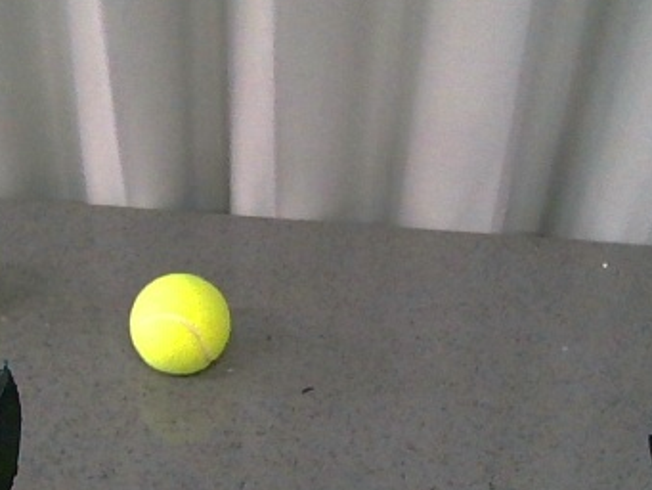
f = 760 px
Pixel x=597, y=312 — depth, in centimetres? 61.8 centimetres
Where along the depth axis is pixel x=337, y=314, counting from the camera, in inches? 23.2 inches
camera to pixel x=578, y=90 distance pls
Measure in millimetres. 672 millimetres
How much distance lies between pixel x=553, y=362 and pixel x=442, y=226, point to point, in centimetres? 19.7 centimetres
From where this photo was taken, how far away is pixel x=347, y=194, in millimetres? 713 millimetres
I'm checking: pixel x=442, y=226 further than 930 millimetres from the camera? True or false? false
